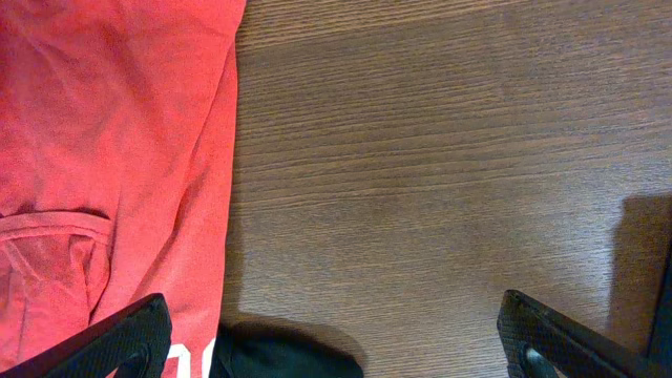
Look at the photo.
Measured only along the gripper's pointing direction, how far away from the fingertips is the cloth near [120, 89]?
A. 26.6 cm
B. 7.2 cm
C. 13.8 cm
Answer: C
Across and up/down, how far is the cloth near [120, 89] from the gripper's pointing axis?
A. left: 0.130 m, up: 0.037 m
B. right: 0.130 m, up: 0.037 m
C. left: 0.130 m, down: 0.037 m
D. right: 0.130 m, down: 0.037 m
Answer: A
